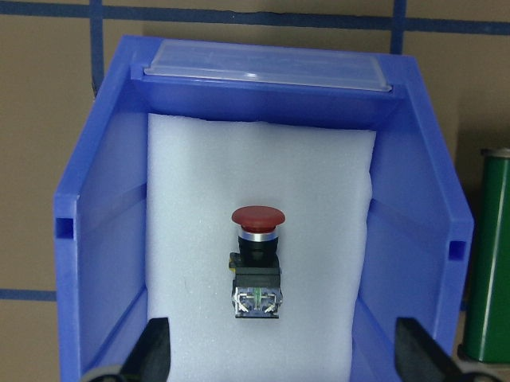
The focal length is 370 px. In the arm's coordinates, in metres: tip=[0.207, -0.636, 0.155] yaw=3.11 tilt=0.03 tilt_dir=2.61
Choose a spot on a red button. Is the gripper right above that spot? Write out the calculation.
Red button: at (257, 219)
Going straight down, the gripper lands at: (271, 255)
Offset right in the picture ≈ -0.009 m
Offset up in the picture ≈ 0.027 m
Picture right, in the arm's axes = (cos(yaw), sin(yaw)) = (cos(3.11), sin(3.11)) = (-1.000, 0.032)
Picture up, in the arm's axes = (-sin(yaw), cos(yaw)) = (-0.032, -1.000)
Move = offset right × picture right + offset up × picture up = -0.009 × (-1.000, 0.032) + 0.027 × (-0.032, -1.000) = (0.008, -0.027) m
Target = tip + move = (0.207, -0.636) + (0.008, -0.027) = (0.215, -0.663) m
Length of the move = √(0.008² + (-0.027)²) = 0.028 m
Lined up (within 0.02 m)? 0.028 ≥ 0.02, so no
